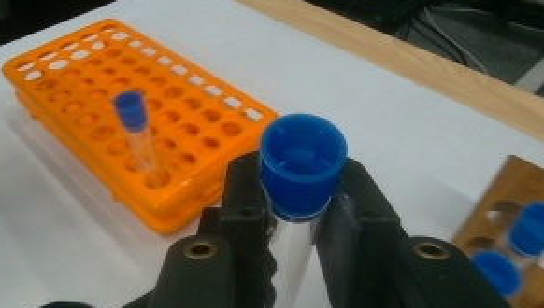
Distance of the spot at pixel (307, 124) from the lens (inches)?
2.8 inches

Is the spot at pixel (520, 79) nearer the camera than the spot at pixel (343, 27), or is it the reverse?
the spot at pixel (343, 27)

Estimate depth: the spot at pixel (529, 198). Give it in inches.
8.3 inches

